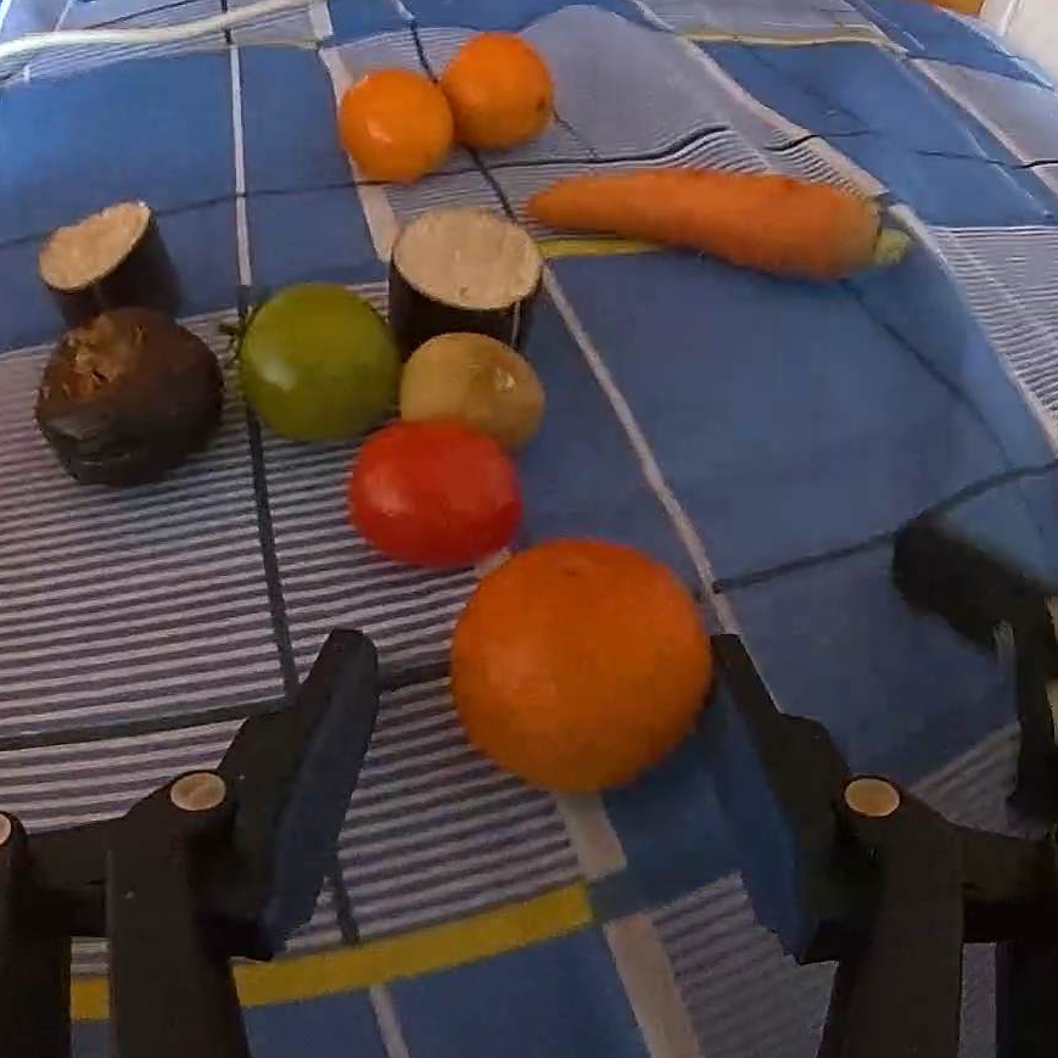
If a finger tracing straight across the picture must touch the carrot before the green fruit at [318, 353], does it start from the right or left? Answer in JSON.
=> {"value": "right"}
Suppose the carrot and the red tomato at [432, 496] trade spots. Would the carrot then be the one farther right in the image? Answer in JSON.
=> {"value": "no"}
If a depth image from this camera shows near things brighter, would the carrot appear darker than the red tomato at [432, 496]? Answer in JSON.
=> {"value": "yes"}
